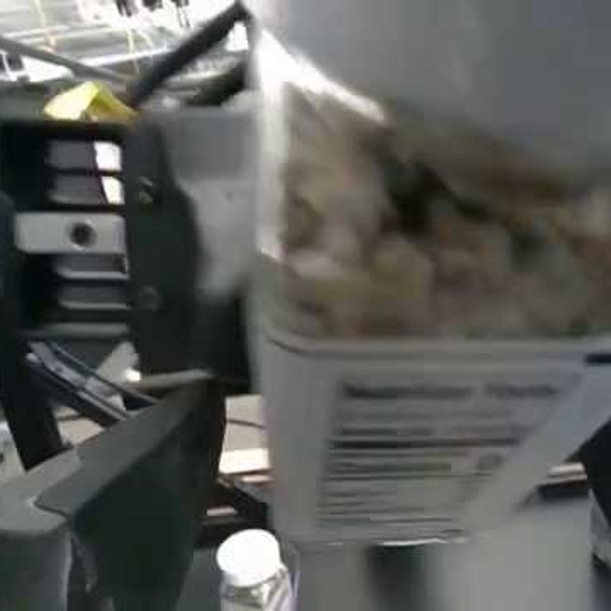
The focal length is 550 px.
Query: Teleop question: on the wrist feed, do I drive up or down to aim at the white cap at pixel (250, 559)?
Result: down
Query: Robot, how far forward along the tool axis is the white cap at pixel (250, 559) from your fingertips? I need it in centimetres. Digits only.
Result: 22
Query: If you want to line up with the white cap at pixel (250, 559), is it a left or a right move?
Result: left
